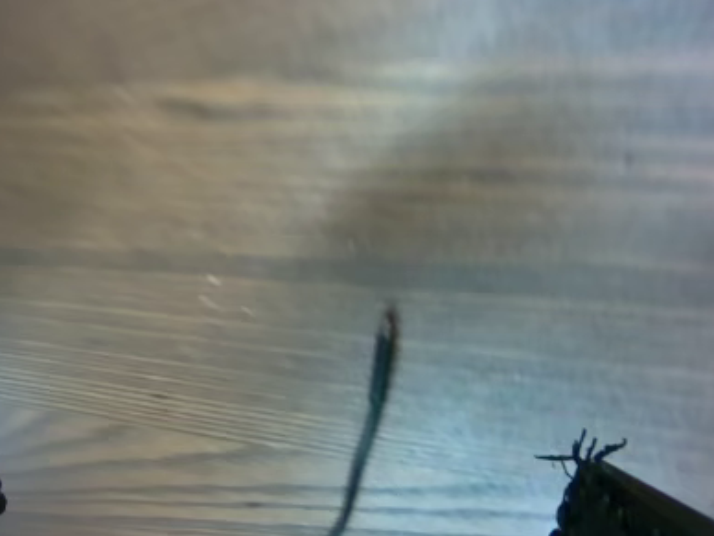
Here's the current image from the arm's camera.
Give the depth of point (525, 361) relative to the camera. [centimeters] 23.2 cm
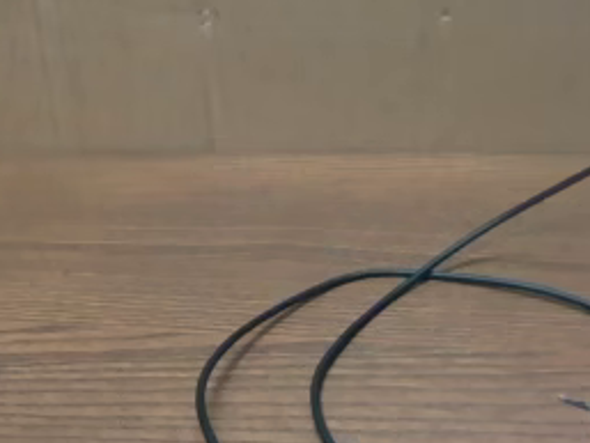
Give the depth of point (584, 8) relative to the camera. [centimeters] 56.0 cm
